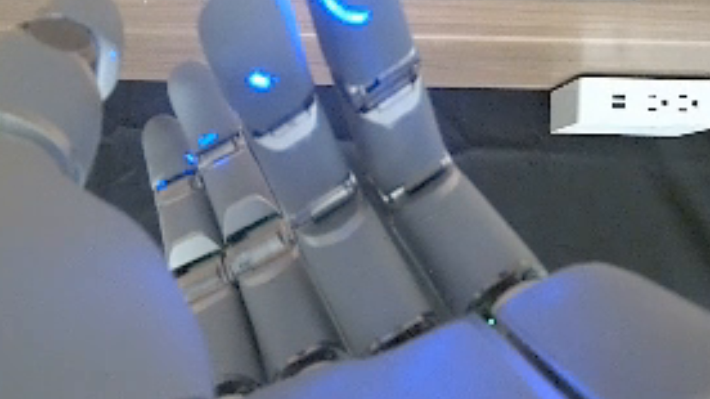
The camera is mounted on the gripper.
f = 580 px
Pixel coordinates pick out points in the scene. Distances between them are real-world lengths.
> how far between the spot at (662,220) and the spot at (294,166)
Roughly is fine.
0.65 m.
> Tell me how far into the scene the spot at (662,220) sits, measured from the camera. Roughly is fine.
0.67 m.
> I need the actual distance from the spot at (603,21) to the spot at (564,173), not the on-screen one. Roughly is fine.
0.24 m.
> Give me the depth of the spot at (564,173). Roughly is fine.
0.67 m.
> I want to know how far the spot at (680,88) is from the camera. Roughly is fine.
0.61 m.
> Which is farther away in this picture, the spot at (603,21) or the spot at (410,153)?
The spot at (603,21).
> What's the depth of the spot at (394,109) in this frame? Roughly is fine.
0.12 m.
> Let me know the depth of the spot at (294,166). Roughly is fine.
0.12 m.
